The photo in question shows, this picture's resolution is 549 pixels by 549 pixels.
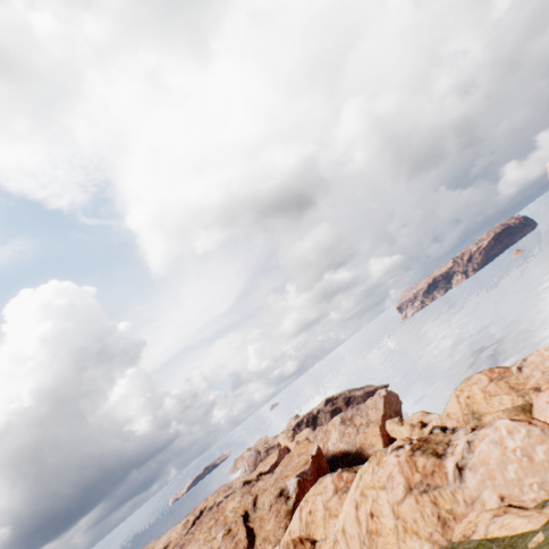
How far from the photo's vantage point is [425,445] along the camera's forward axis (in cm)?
2669

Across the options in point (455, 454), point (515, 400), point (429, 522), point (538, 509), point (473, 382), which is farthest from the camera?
point (473, 382)

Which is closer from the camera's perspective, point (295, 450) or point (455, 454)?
point (455, 454)

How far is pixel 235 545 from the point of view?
51.2 m

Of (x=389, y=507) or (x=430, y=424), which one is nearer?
(x=389, y=507)

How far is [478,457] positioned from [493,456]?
100 centimetres

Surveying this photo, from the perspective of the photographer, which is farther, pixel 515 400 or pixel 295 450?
pixel 295 450

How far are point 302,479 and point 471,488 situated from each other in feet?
122

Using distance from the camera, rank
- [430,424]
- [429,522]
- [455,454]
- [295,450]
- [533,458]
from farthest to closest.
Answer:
[295,450] > [430,424] > [455,454] > [429,522] > [533,458]

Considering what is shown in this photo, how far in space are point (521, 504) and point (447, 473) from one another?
4.56m

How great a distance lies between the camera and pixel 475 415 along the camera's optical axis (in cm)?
4384

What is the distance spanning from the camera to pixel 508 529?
721 inches

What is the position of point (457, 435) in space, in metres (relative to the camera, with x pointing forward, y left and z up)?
(26.31, -13.95, -12.32)

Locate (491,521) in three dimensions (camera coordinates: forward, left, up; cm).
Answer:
(1966, -1259, -1435)

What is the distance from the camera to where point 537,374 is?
43.2 meters

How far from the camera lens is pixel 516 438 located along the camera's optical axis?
2236 cm

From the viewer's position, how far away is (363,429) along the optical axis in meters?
76.2

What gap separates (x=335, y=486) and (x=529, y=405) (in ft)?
73.3

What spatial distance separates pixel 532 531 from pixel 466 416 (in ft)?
101

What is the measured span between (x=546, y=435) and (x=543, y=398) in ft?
56.2

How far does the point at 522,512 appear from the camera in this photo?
62.3ft

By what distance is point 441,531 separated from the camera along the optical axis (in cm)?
2187

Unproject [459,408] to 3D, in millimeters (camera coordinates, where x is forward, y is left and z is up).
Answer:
(46576, -24890, -18238)
